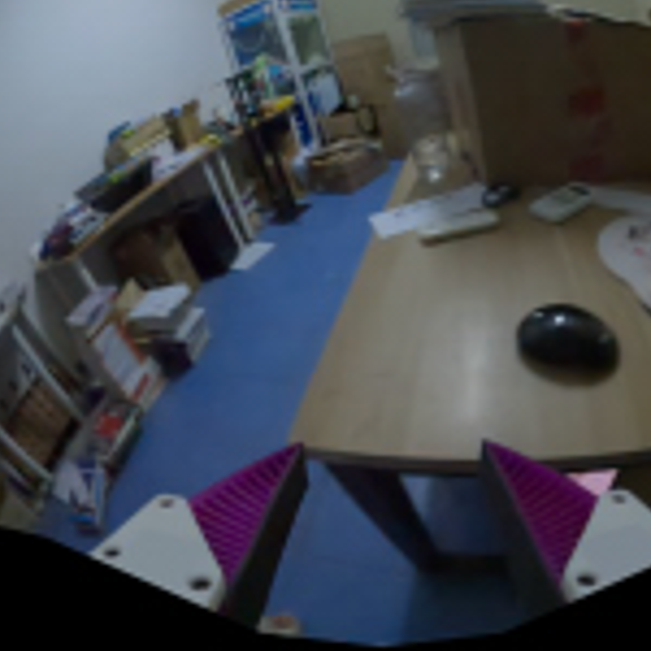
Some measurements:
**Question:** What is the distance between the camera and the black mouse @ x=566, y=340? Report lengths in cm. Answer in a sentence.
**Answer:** From where the picture was taken, the black mouse @ x=566, y=340 is about 28.4 centimetres away.

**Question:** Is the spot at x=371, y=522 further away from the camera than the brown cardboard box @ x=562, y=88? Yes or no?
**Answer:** yes

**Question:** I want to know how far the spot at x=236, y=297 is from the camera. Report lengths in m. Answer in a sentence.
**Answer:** In this image, the depth of the spot at x=236, y=297 is roughly 2.038 metres.

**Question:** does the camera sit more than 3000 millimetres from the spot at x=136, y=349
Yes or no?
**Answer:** no

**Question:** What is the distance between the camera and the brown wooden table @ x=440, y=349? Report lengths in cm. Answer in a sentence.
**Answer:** From the lens, the brown wooden table @ x=440, y=349 is about 36.7 centimetres away.

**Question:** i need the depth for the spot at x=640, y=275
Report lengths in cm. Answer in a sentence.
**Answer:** The depth of the spot at x=640, y=275 is 33.1 centimetres.

